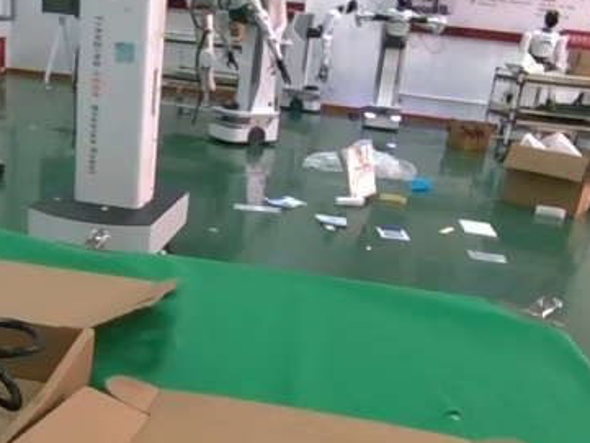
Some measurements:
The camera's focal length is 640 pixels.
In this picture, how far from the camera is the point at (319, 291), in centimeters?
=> 74.2
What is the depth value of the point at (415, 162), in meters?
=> 5.804
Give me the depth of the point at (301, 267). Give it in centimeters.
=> 303.1
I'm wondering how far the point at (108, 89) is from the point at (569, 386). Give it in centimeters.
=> 223.7
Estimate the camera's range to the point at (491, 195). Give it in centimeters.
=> 493.6
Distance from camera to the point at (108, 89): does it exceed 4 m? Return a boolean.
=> False
